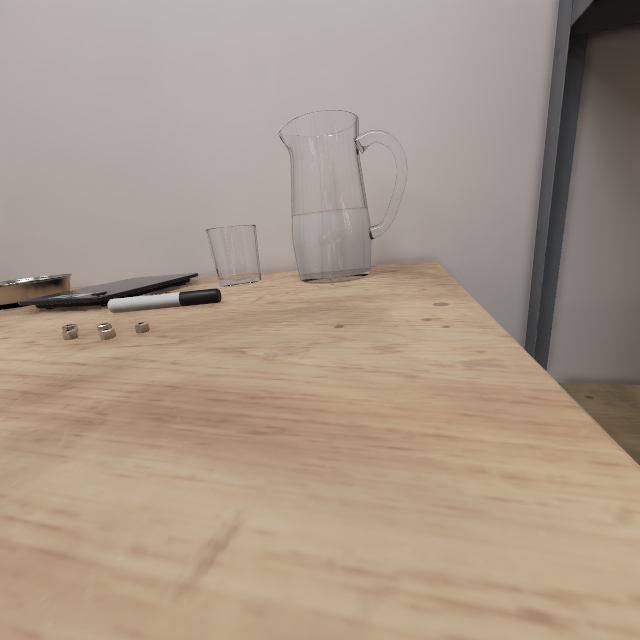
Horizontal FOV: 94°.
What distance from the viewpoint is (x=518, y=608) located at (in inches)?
2.17

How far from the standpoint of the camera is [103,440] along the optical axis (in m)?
0.12

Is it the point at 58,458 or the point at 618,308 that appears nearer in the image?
the point at 58,458

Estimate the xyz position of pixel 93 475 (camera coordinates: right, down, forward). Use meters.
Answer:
(-0.076, 0.052, 0.100)

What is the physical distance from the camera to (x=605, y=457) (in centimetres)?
8.6

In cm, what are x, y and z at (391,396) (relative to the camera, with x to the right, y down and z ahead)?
(3.1, 3.3, 12.8)

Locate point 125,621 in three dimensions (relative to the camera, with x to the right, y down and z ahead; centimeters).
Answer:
(-3.9, 6.0, 6.0)

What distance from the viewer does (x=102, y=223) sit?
69.2 cm

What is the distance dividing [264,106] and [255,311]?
44.0 cm

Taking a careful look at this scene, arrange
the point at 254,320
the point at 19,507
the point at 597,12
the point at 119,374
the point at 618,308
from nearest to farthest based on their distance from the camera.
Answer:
the point at 19,507, the point at 119,374, the point at 254,320, the point at 597,12, the point at 618,308

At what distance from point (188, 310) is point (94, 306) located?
7.99 inches

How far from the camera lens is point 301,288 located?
1.324 feet

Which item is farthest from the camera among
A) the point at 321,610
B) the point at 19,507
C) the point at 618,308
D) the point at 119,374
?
the point at 618,308

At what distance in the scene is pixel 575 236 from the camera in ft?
1.56

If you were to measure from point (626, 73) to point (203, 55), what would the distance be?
0.66 metres

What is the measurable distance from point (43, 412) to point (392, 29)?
24.82 inches

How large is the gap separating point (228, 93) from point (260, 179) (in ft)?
0.50

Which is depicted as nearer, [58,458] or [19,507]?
[19,507]

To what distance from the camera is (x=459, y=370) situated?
0.470 ft

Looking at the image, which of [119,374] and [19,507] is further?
[119,374]

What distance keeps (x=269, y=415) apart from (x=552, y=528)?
9.3 cm

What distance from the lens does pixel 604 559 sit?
0.201ft

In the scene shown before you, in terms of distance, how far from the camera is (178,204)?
63.1 centimetres
